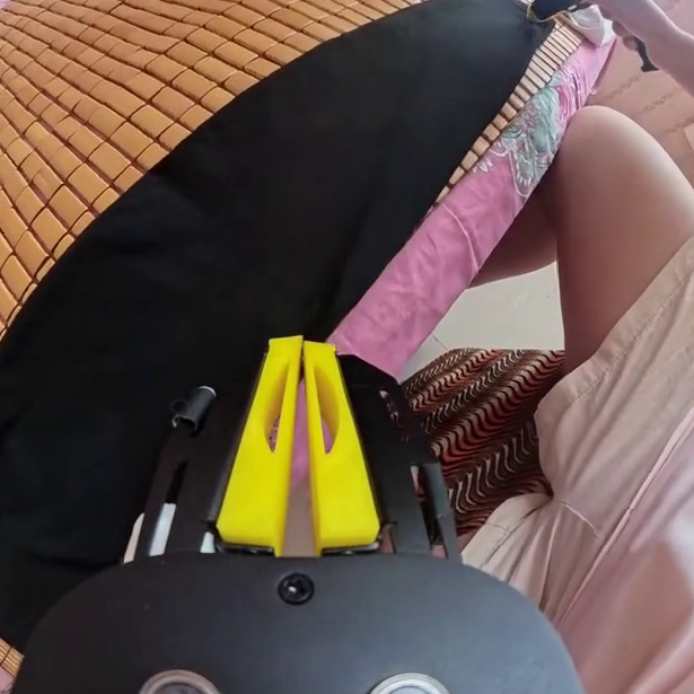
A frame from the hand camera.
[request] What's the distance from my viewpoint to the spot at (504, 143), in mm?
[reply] About 258 mm from the camera.
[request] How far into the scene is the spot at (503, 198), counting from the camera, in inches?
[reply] Around 10.7 in.
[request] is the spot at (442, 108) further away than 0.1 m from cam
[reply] yep
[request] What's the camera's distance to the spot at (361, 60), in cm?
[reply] Around 22.0 cm.
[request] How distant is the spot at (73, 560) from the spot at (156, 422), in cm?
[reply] 16.2 cm or so.
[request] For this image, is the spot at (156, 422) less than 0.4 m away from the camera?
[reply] yep
